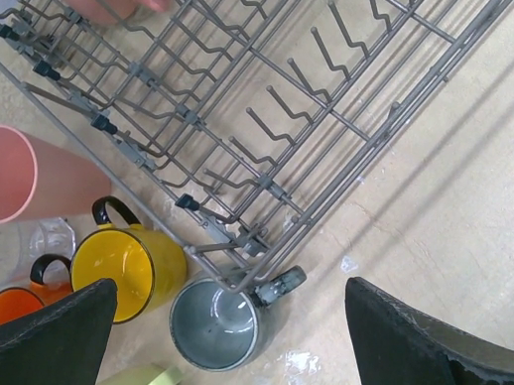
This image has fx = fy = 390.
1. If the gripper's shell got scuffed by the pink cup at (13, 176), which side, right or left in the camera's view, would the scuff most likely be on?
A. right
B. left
B
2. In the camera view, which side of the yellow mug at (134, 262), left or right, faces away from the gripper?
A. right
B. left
B
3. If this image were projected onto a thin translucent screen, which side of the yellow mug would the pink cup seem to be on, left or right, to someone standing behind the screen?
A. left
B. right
B
